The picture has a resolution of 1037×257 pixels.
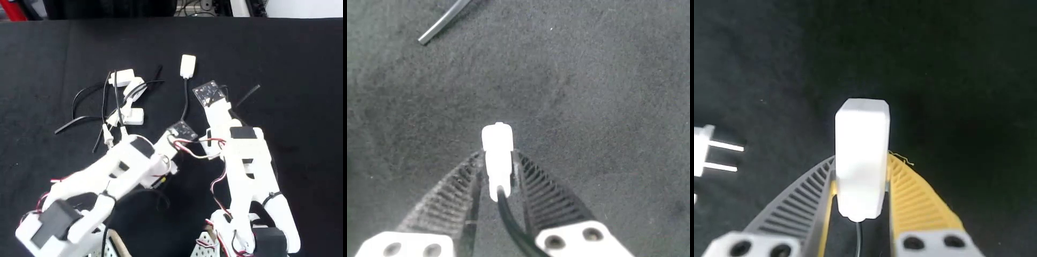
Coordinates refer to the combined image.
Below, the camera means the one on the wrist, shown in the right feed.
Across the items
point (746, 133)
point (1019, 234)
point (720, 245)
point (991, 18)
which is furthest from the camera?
point (1019, 234)

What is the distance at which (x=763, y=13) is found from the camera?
0.343 feet

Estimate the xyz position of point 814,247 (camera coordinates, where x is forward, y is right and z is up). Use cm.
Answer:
(8.2, -1.5, -4.1)

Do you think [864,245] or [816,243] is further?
[864,245]

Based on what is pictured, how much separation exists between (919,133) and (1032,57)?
0.06 meters

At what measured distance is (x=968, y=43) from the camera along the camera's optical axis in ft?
0.35

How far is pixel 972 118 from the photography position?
0.394 feet

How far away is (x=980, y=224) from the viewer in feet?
0.47

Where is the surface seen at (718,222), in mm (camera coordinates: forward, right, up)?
(147, -85, -58)

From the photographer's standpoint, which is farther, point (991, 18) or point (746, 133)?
point (746, 133)

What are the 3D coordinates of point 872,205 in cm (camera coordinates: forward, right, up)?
(10.9, 0.6, -3.6)

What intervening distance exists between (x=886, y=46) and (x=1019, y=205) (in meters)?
0.12

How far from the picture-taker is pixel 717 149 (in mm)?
129

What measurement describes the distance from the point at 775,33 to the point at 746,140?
0.06 metres

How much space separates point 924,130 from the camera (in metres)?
0.12

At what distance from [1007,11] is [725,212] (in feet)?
0.58

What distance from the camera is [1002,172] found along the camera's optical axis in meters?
0.13

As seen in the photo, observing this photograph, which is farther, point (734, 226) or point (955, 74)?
point (734, 226)

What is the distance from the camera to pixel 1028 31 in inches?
4.14

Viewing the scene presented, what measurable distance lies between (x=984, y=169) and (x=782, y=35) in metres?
0.12

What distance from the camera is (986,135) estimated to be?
0.12m

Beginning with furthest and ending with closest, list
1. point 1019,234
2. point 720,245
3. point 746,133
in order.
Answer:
point 1019,234
point 746,133
point 720,245

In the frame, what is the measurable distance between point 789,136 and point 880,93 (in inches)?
2.02
